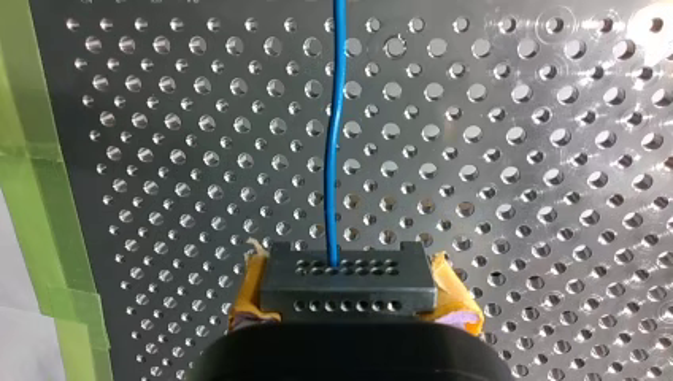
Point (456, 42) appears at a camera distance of 22.1 cm.
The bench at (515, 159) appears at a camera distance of 23.6 cm.
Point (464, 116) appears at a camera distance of 23.2 cm.
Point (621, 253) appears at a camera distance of 24.4 cm.
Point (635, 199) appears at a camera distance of 23.2 cm.
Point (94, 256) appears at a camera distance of 31.0 cm.
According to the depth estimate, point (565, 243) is 24.7 cm from the camera.
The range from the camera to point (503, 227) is 25.0 cm.
